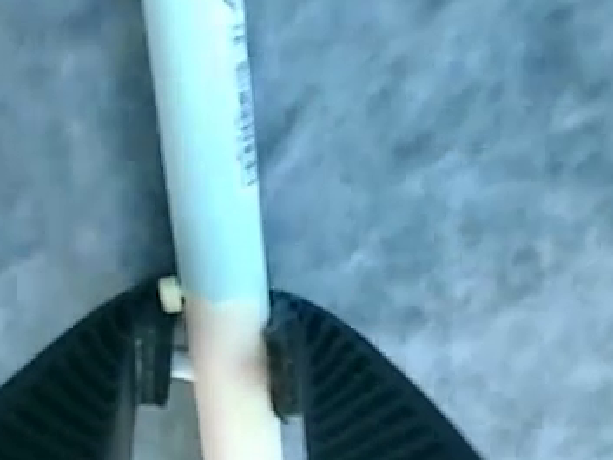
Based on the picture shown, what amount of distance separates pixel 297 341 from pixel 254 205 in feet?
0.07

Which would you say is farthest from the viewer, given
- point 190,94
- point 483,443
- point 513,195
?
point 483,443

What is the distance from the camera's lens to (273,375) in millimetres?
114

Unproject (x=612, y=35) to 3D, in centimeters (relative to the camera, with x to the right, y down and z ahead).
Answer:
(4.0, -2.5, 10.3)

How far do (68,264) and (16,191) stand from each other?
0.046 ft

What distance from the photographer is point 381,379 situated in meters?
0.10

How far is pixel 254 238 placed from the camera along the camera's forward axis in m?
0.11

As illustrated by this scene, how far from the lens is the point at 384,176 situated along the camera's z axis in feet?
0.37

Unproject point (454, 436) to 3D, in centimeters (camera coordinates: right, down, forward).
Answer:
(1.7, 2.4, 9.6)

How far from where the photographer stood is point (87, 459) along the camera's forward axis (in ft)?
0.29

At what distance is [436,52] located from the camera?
0.338 ft

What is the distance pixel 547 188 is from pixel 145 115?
0.06m

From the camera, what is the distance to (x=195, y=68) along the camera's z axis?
91mm

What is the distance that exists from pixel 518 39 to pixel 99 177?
60 mm

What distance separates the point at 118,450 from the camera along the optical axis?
0.314 feet

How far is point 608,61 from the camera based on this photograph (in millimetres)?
105

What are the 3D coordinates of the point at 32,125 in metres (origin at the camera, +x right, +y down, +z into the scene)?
(-0.038, -0.014, 0.106)

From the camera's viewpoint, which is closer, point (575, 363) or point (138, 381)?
point (138, 381)

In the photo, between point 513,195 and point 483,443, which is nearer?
point 513,195

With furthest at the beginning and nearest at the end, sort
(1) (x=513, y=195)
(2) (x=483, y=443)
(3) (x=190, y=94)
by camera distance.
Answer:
1. (2) (x=483, y=443)
2. (1) (x=513, y=195)
3. (3) (x=190, y=94)

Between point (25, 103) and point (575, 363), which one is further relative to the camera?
point (575, 363)

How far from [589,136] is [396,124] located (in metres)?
0.03

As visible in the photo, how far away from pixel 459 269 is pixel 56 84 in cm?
6.4
